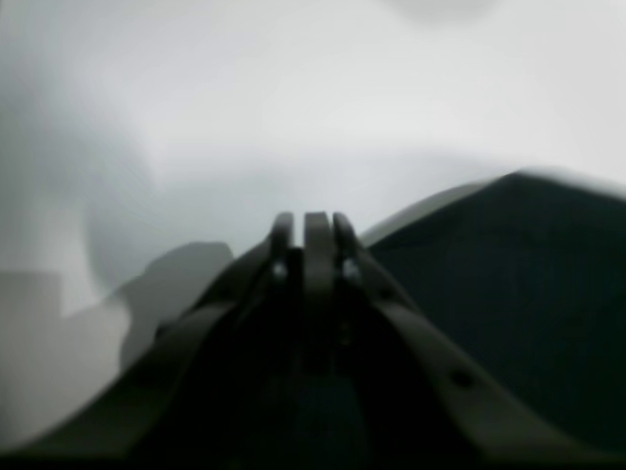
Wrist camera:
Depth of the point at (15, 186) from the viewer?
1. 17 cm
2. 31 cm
1. 17 cm
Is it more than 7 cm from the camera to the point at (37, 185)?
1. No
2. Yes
2. Yes
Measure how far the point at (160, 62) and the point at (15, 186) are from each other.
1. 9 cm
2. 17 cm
1. 9 cm
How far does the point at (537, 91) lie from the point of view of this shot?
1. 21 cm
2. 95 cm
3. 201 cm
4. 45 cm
1. 21 cm
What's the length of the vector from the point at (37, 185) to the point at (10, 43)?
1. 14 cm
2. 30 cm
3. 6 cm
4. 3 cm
3. 6 cm
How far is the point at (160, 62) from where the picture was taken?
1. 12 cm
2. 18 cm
2. 18 cm
